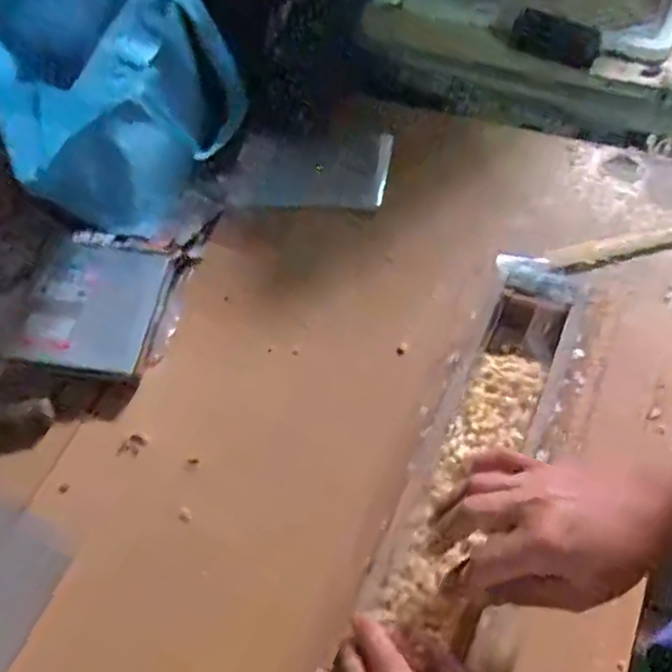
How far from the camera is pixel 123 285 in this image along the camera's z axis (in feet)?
2.291

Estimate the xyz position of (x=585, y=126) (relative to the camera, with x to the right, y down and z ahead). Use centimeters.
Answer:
(32.0, -26.8, 80.2)

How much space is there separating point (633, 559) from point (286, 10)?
27.39 inches

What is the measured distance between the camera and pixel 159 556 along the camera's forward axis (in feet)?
2.111

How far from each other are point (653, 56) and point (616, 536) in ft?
2.101

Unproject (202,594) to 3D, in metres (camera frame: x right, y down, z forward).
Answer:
(-0.134, 0.261, 0.643)

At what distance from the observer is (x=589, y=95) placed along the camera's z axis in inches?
30.64

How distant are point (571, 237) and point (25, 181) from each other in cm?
57.4

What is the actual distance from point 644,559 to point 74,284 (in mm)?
588

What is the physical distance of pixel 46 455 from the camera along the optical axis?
649mm

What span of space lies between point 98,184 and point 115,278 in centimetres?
10.3

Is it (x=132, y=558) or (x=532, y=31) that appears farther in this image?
(x=532, y=31)

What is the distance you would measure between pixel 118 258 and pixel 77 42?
8.46 inches

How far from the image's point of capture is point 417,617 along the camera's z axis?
0.461 metres

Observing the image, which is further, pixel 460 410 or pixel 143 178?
pixel 143 178

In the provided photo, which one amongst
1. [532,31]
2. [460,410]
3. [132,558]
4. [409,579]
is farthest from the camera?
[532,31]

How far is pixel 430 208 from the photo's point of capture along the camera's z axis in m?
0.745

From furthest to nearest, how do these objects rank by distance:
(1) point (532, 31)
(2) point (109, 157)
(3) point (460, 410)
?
(1) point (532, 31), (2) point (109, 157), (3) point (460, 410)

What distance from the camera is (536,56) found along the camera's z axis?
79.6cm

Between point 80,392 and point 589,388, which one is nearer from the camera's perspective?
point 589,388

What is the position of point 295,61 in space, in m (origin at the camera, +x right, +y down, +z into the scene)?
(-0.046, -0.331, 0.795)

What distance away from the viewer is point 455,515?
400mm

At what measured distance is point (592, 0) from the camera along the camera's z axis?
0.886 m
